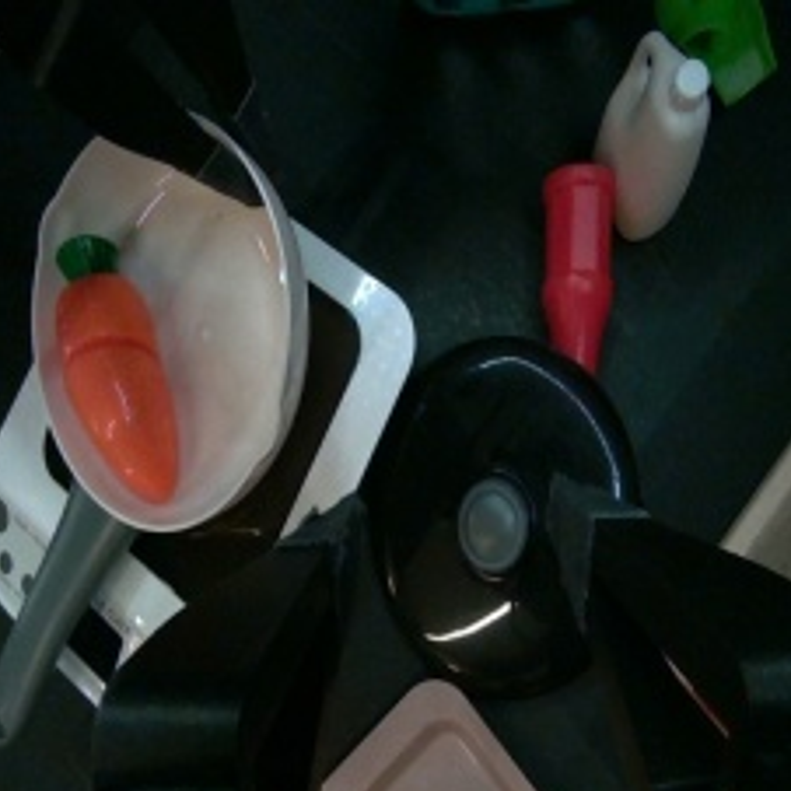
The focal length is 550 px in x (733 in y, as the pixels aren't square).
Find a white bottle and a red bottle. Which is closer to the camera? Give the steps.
White bottle: pixel (663, 145), depth ≈ 20.9 cm
Red bottle: pixel (582, 257), depth ≈ 23.1 cm
Depths: 20.9 < 23.1
Closer to the camera: white bottle
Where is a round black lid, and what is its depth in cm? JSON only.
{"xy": [498, 530], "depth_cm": 21.3}
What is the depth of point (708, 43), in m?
0.259
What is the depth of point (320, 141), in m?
0.289
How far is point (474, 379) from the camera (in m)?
0.232
